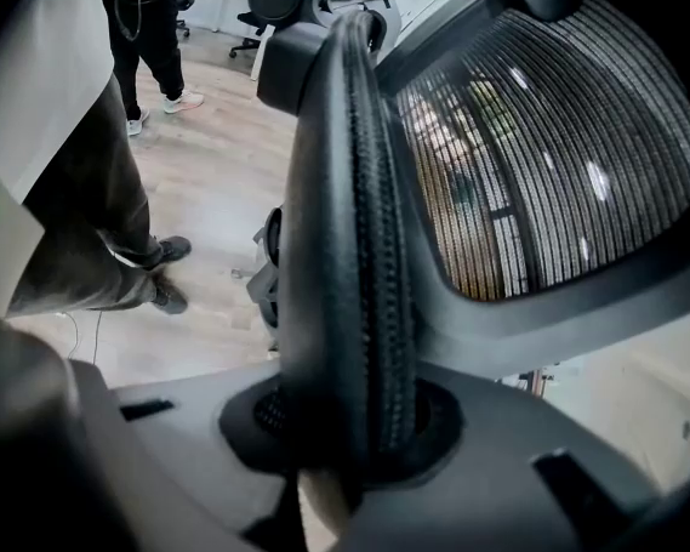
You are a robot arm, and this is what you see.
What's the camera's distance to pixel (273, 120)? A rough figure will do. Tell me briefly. About 1.09 metres from the camera.
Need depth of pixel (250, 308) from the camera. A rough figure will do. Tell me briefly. Approximately 0.94 metres.
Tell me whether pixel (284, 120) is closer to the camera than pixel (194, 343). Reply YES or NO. NO.
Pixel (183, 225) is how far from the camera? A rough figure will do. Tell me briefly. Looks like 0.77 metres.
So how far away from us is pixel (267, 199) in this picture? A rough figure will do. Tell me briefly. Close to 1.05 metres.
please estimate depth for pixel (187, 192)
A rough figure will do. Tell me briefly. It's 0.78 metres away.
